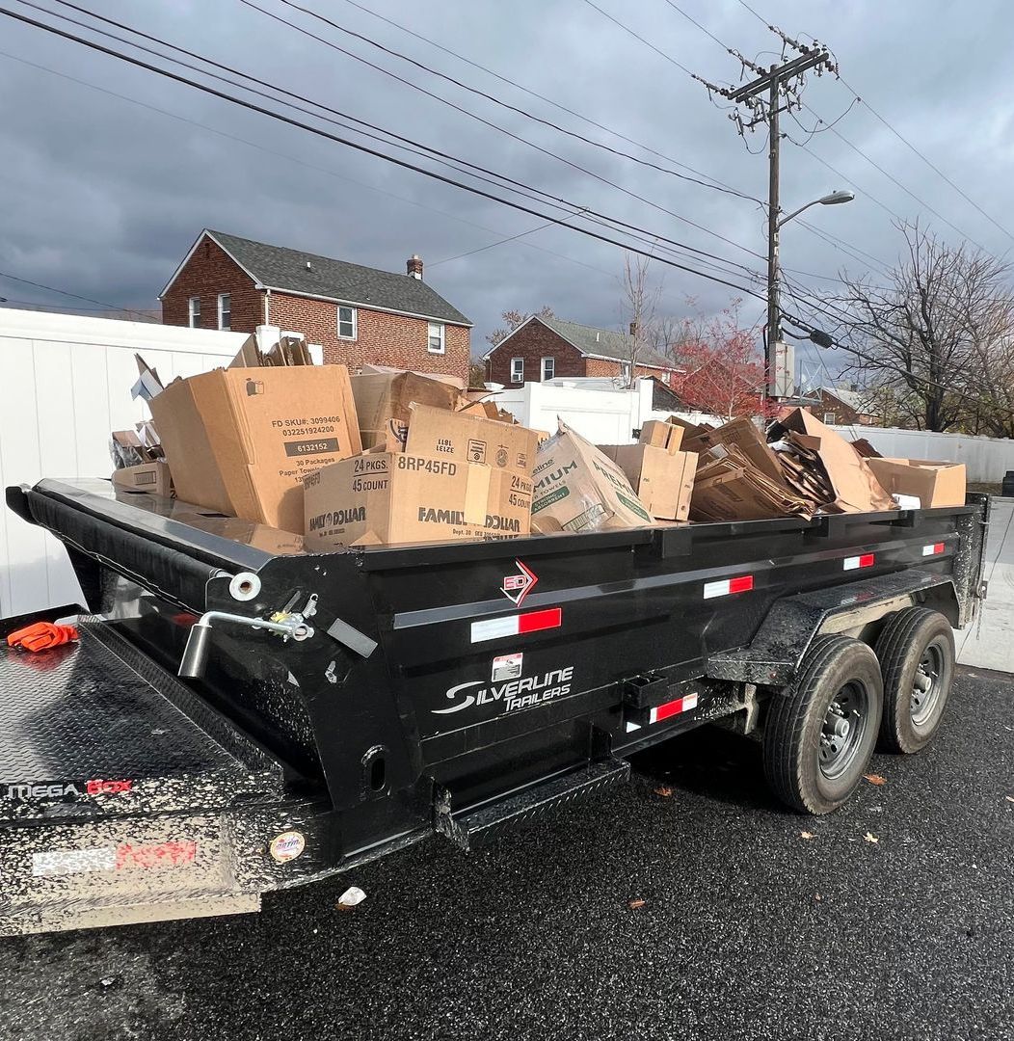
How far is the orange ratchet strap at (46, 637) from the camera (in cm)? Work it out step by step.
Endpoints: (9, 647), (75, 626)
True size ≈ 27.3 cm
Apparent size = √((75 − 9)² + (647 − 626)²) = 69 px
Focal length ≈ 750 px
Depth = focal length × true size ÷ apparent size = 750 × 27.3 ÷ 69 = 296.7 cm
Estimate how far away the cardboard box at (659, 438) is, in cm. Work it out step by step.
Endpoints: (640, 430), (682, 440)
True size ≈ 19.8 cm
Apparent size = √((682 − 640)² + (440 − 430)²) = 43 px
Depth = focal length × true size ÷ apparent size = 750 × 19.8 ÷ 43 = 345.3 cm
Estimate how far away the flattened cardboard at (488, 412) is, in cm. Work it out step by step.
Endpoints: (459, 408), (517, 421)
True size ≈ 26.1 cm
Apparent size = √((517 − 459)² + (421 − 408)²) = 59 px
Depth = focal length × true size ÷ apparent size = 750 × 26.1 ÷ 59 = 331.8 cm
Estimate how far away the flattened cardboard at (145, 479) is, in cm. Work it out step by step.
Endpoints: (112, 476), (171, 483)
True size ≈ 25.7 cm
Apparent size = √((171 − 112)² + (483 − 476)²) = 59 px
Depth = focal length × true size ÷ apparent size = 750 × 25.7 ÷ 59 = 326.7 cm
